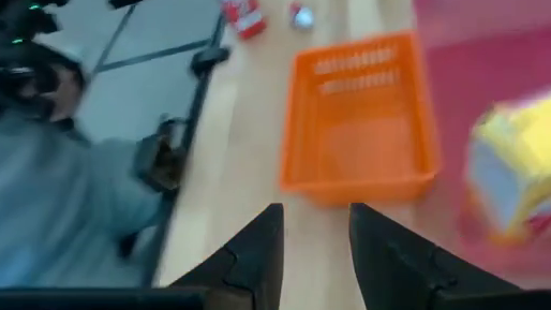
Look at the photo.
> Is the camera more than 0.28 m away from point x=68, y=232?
Yes.
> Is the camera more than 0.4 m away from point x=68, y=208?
Yes.
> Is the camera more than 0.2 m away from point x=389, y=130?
Yes.
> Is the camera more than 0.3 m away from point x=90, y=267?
Yes.
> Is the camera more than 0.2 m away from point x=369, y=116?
Yes.
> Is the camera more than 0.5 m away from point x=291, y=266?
No.
